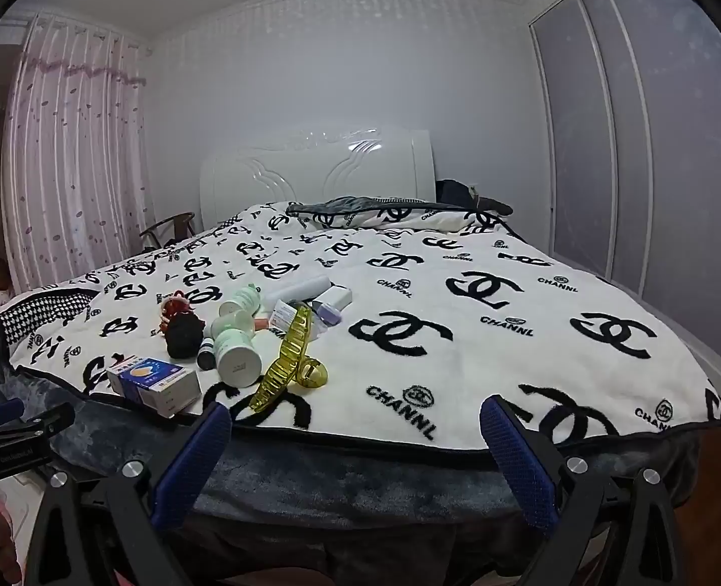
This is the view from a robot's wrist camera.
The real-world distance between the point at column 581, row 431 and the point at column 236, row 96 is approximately 2.724 m.
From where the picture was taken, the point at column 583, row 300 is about 0.361 m away.
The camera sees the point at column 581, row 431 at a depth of 0.191 m.
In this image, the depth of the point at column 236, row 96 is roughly 1.969 m.
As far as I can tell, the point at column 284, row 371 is 0.266 m from the camera.
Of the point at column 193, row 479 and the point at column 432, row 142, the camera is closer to the point at column 193, row 479.
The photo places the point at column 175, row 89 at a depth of 1.883 m.
